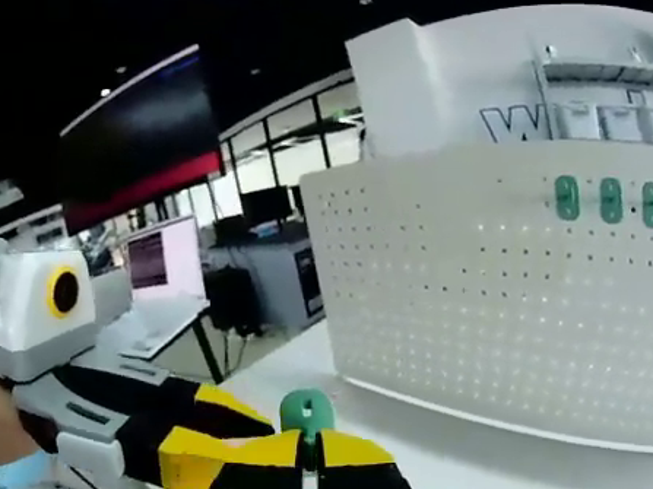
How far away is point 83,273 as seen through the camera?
0.13 meters

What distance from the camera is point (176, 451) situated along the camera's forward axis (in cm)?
9.4

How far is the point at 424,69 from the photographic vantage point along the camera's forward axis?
2.30 m

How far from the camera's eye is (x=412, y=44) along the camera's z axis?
227.4 centimetres

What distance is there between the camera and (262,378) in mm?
585

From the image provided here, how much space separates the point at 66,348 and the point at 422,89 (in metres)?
2.84

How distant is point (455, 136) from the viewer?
2.50 m

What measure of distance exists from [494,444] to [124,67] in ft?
9.92

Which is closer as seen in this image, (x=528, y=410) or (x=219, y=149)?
(x=528, y=410)

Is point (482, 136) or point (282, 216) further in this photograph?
point (282, 216)

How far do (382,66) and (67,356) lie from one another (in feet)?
9.98

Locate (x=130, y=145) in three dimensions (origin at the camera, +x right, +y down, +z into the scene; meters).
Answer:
(-0.483, -0.269, 0.641)

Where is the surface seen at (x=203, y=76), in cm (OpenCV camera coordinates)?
(-27.0, -39.6, 59.7)

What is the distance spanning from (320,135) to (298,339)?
148.30 inches

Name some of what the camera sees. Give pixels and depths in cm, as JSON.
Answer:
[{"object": "panel", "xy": [523, 305], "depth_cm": 29.7}, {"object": "hook assembly", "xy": [307, 410], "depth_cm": 11.5}]

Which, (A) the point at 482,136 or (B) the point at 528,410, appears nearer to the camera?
(B) the point at 528,410

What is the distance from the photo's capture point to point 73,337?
0.12m

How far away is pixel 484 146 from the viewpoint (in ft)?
0.95
